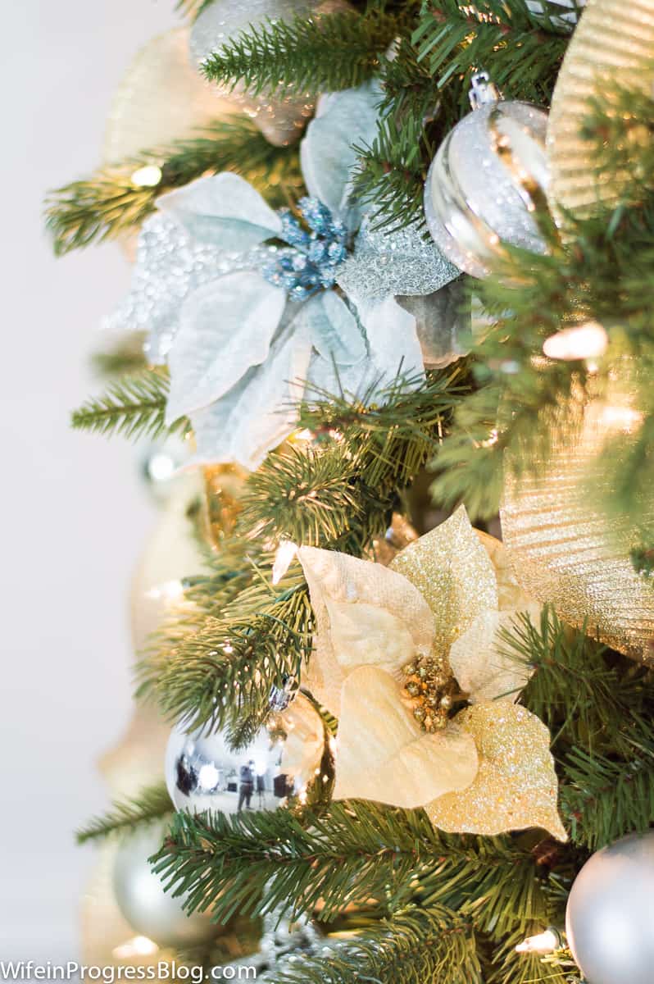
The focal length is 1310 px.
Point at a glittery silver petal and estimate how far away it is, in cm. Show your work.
Location: (170, 281)
Edges: (119, 330), (206, 244)
Size in the image = √((206 − 119)² + (330 − 244)²) = 122 px
Physical size ≈ 6.5 cm
Distance from the camera = focal length × physical size ÷ size in the image = 1310 × 6.5 ÷ 122 = 69.8 cm
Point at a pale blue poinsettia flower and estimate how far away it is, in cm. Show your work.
Location: (276, 293)
Edges: (173, 420), (377, 89)
Size in the image = √((377 − 173)² + (420 − 89)²) = 389 px
Physical size ≈ 19.6 cm
Distance from the camera = focal length × physical size ÷ size in the image = 1310 × 19.6 ÷ 389 = 66.0 cm
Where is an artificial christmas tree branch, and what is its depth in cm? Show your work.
Location: (346, 866)
Edges: (157, 854), (544, 877)
Size in the image = √((544 − 157)² + (877 − 854)²) = 388 px
Physical size ≈ 18.4 cm
Distance from the camera = focal length × physical size ÷ size in the image = 1310 × 18.4 ÷ 388 = 62.1 cm
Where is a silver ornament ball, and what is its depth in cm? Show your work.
Location: (488, 181)
Edges: (466, 271), (506, 102)
Size in the image = √((506 − 466)² + (271 − 102)²) = 174 px
Physical size ≈ 7.0 cm
Distance from the camera = focal length × physical size ÷ size in the image = 1310 × 7.0 ÷ 174 = 52.7 cm
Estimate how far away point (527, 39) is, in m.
0.548
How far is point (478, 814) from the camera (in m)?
0.598
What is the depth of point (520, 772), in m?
0.590
